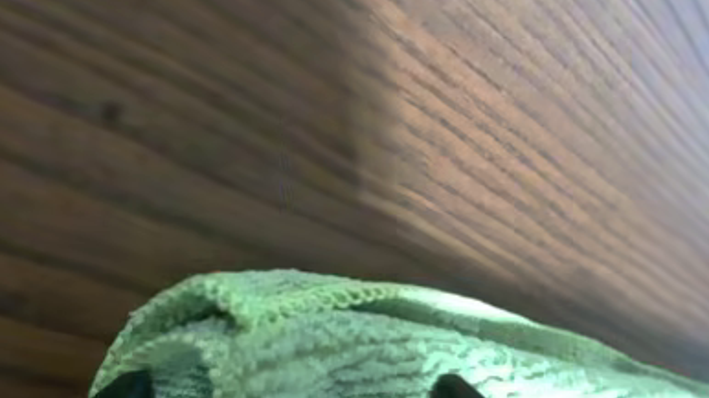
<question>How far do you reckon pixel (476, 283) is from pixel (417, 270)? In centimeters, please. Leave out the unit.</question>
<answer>2.3</answer>
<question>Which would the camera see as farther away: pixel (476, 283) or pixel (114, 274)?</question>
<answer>pixel (476, 283)</answer>
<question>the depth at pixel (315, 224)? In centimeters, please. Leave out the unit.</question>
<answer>11.8</answer>
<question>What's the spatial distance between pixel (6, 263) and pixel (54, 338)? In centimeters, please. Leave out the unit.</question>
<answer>1.4</answer>
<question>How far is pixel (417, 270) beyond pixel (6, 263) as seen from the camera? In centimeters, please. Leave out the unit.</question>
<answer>6.1</answer>
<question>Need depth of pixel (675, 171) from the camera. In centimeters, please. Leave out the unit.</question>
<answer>22.8</answer>
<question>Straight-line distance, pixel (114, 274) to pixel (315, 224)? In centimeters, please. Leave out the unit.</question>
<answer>4.1</answer>
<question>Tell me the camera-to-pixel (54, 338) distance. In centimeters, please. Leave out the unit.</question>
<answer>8.6</answer>
